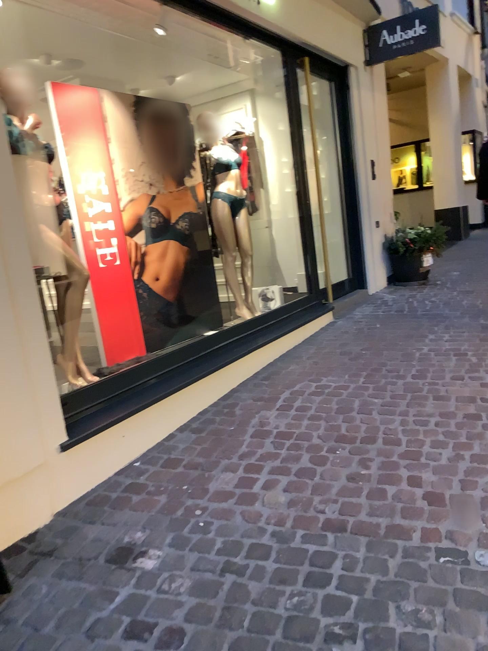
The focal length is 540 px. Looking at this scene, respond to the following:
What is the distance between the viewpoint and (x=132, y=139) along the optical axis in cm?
378

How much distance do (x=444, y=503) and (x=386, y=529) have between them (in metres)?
0.27

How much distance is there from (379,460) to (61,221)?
2128mm

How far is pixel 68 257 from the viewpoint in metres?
3.08

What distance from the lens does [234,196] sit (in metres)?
4.49

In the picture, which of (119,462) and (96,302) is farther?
(96,302)

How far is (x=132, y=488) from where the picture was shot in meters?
2.40

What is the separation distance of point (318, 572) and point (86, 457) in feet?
3.91

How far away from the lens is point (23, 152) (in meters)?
2.64

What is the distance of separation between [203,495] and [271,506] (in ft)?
1.02

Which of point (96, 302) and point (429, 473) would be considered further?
point (96, 302)

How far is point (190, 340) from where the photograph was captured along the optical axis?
4.03 m

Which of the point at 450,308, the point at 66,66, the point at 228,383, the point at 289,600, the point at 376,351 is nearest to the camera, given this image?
the point at 289,600

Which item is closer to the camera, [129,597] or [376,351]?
[129,597]

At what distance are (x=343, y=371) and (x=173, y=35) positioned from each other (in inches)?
107

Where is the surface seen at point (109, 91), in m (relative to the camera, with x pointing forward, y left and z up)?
(4.39, 1.08, 1.84)

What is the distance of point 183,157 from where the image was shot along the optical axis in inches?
165

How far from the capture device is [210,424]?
2.97m

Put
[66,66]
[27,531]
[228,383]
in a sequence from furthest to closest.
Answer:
[66,66], [228,383], [27,531]

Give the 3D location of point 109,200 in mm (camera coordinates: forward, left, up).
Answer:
(3605, 890, 782)

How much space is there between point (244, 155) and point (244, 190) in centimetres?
33

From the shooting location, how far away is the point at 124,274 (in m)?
3.70

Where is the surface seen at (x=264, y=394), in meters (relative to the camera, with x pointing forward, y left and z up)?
(3.31, -0.13, -0.46)
